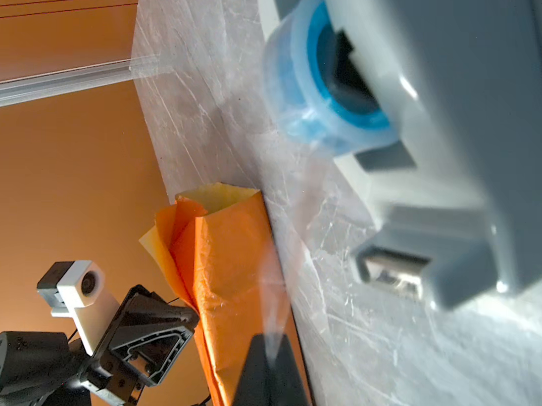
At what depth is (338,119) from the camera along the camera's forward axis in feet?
0.273

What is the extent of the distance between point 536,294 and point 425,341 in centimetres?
6.6

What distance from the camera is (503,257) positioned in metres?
0.090

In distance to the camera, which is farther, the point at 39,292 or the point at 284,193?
the point at 39,292

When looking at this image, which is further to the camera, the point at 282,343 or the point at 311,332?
the point at 311,332

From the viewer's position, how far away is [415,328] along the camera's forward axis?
0.172m

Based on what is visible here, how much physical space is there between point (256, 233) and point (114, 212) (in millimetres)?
741

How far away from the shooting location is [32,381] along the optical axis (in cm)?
35.7

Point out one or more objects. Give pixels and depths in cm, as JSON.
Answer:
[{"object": "blue roll", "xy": [318, 93], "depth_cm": 8.1}]

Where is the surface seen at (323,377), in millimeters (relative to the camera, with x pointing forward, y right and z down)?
(301, 44, 136)

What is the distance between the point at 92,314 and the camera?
345 mm

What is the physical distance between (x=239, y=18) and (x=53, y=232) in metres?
0.841

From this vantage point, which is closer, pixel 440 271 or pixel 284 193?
pixel 440 271

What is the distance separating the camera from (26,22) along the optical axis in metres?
0.534

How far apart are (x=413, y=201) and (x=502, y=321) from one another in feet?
0.200

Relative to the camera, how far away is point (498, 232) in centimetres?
8.8

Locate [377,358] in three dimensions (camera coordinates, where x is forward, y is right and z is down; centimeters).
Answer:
(21.2, 6.4, 8.6)

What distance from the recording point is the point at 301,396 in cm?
7.6
